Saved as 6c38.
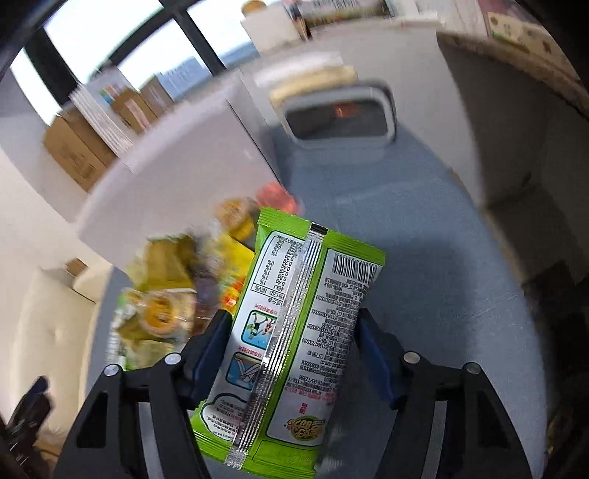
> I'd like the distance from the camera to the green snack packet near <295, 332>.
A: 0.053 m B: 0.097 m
B
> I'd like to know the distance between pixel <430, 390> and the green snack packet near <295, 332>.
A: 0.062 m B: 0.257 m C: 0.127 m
A
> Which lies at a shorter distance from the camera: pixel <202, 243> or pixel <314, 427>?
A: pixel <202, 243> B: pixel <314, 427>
B
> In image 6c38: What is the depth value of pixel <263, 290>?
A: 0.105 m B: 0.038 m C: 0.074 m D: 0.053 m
A
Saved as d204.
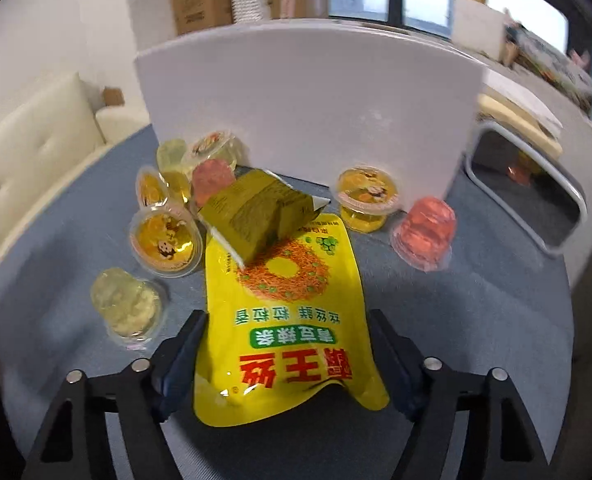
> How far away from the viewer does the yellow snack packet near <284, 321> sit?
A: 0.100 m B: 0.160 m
A
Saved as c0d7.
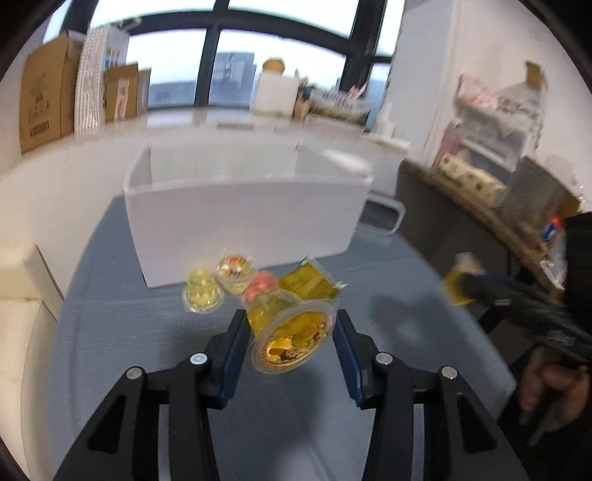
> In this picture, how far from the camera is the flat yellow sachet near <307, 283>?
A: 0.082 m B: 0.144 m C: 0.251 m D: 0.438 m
C
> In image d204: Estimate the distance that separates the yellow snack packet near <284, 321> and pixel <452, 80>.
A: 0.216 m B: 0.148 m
B
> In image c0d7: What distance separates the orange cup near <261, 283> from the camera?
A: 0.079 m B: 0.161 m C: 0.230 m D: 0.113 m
C
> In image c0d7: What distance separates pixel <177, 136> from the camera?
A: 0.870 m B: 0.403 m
B
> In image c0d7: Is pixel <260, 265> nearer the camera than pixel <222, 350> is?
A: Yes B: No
B
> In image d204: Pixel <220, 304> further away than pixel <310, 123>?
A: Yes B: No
B
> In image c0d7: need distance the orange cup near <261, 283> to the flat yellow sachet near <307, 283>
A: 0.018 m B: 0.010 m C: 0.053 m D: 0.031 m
C
